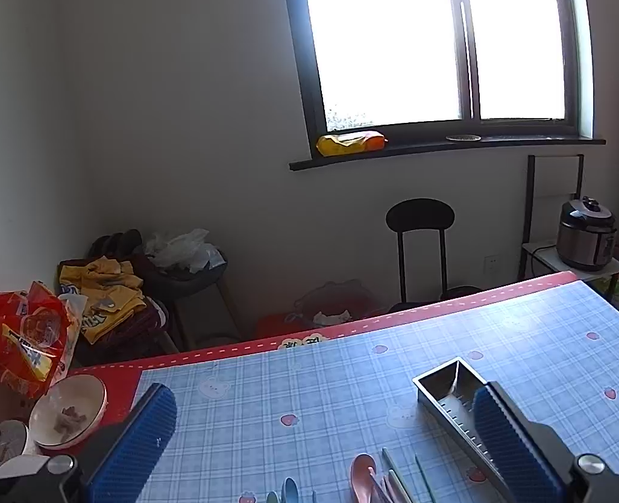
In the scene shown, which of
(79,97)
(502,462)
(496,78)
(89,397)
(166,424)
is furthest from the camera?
(496,78)

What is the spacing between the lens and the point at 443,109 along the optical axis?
4.734ft

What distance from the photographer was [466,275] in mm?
1616

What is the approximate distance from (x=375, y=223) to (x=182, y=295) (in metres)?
0.776

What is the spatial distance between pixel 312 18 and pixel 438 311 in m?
1.156

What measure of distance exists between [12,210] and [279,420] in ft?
2.856

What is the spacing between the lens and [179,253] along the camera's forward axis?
1.161 meters

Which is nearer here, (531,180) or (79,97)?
(79,97)

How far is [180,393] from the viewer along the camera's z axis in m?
0.642

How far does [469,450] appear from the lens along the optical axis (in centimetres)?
41.6

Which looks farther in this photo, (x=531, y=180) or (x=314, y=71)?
(x=531, y=180)

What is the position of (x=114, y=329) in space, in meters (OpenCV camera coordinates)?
(-0.501, 0.188, 0.844)

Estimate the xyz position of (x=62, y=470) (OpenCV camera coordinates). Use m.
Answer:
(-0.057, 0.047, 0.059)

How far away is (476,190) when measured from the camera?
4.753ft

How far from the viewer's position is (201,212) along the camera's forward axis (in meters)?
1.349

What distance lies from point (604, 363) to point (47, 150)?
1.562m

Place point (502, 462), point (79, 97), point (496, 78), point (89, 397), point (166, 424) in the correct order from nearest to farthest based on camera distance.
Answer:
point (502, 462), point (166, 424), point (89, 397), point (79, 97), point (496, 78)

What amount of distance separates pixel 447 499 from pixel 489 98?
1.611m

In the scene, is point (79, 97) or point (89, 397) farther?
point (79, 97)

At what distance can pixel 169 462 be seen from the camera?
49.5cm

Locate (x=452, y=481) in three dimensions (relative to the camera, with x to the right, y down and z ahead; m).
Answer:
(0.191, 0.306, 0.402)

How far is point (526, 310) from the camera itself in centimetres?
69.6

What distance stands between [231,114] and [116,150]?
0.454 metres
